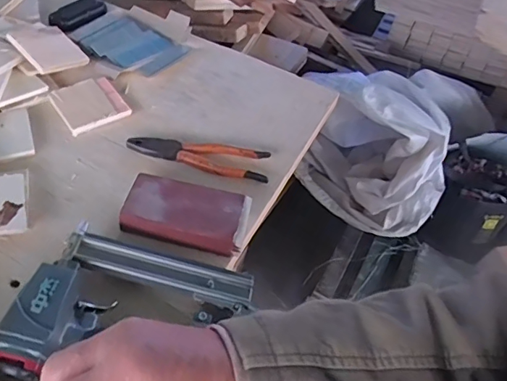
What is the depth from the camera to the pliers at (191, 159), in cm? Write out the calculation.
Opposite edges: (132, 137), (264, 157)
True span parallel to the image plane ≈ 18.7 cm
Apparent span = sqrt((264 - 132)^2 + (157 - 137)^2) = 134 px
Focal length ≈ 470 px
Depth = focal length * true span / apparent span = 470 * 18.7 / 134 = 65.6 cm
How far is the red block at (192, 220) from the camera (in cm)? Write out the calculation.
Opposite edges: (125, 199), (246, 229)
True span parallel to the image plane ≈ 15.2 cm
Apparent span = sqrt((246 - 125)^2 + (229 - 199)^2) = 125 px
Depth = focal length * true span / apparent span = 470 * 15.2 / 125 = 57.2 cm
